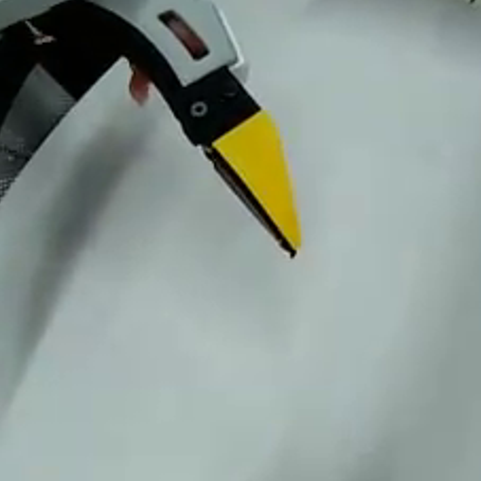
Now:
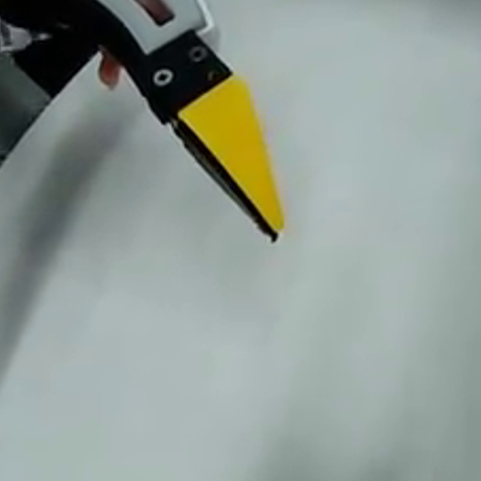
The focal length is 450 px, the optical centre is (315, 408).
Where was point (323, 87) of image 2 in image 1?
[336, 109]
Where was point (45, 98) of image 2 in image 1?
[69, 101]
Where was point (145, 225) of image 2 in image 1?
[166, 234]
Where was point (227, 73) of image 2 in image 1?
[256, 107]
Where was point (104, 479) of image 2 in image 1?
[123, 468]
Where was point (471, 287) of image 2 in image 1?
[463, 306]
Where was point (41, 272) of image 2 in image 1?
[65, 272]
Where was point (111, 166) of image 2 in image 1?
[134, 174]
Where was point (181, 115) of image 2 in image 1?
[215, 144]
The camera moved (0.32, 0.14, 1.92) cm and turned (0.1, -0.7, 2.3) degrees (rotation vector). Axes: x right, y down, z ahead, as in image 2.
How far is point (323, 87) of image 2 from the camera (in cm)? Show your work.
In image 1: (336, 109)
Lens distortion: too large to triangulate
Depth by eye ~ 19.2 cm
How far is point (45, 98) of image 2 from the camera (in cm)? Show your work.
In image 1: (69, 101)
Lens distortion: too large to triangulate
Depth by eye ~ 20.7 cm
